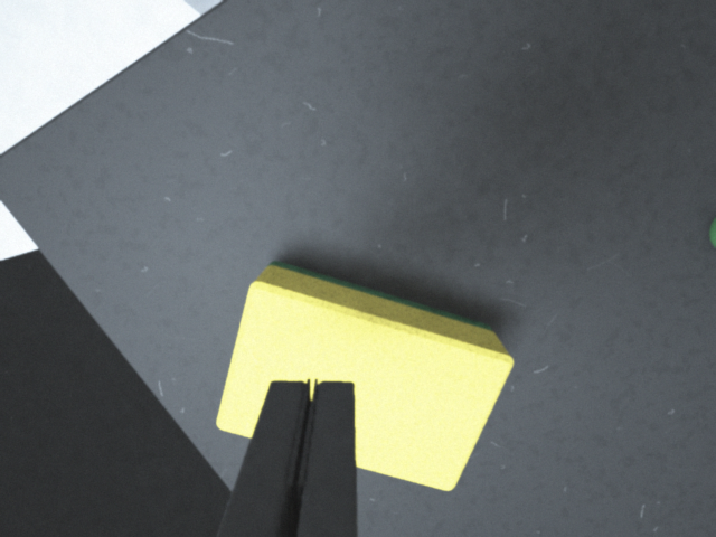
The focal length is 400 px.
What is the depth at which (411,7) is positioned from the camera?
142 millimetres

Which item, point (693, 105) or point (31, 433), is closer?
point (693, 105)

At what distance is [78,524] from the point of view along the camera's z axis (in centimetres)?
32.8

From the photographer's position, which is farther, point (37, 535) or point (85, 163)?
point (37, 535)

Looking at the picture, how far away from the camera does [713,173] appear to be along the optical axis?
0.156m

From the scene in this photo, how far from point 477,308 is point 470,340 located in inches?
1.06

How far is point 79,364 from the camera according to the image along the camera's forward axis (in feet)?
1.308

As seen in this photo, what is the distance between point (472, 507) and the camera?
205mm

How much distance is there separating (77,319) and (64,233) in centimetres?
31.3

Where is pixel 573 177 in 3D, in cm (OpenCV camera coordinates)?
(8.5, -3.6, 15.7)

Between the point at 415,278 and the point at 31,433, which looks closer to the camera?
the point at 415,278

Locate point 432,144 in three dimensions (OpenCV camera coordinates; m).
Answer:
(0.029, -0.048, 0.155)

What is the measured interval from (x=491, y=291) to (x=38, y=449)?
1.254 ft

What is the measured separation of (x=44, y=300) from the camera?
0.397 meters

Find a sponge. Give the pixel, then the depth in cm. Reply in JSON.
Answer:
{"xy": [389, 359], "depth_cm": 14.8}

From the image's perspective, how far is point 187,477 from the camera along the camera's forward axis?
1.485ft

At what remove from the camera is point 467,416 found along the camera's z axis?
0.154 m

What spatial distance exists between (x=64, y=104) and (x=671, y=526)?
1.317 meters
